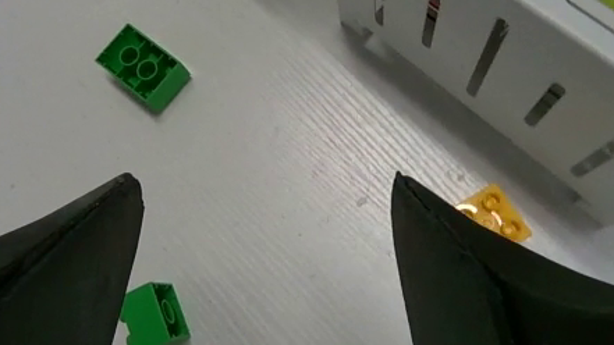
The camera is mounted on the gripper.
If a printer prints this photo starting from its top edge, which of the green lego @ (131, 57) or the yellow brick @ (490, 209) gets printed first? the green lego
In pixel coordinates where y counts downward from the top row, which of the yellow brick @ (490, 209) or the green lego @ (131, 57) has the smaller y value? the green lego
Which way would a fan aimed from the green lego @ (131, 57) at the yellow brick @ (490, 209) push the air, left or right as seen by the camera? right
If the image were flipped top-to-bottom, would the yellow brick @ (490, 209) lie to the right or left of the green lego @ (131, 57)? right
